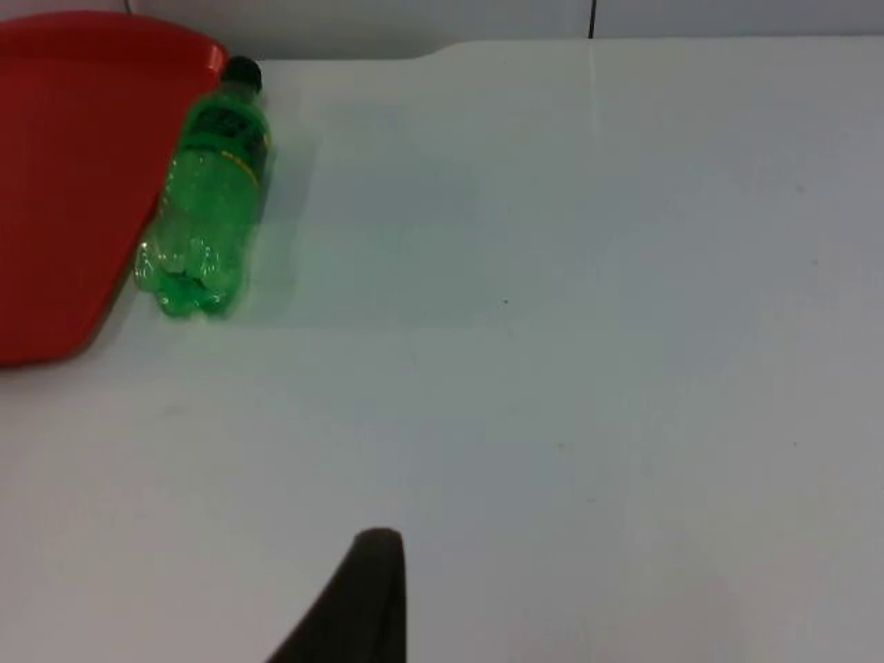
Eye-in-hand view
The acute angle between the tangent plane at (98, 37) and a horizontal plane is 69 degrees.
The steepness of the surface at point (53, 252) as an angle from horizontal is 1 degree.
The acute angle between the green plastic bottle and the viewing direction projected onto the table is 8 degrees.
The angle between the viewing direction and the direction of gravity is 42 degrees.
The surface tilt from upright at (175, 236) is 81 degrees.
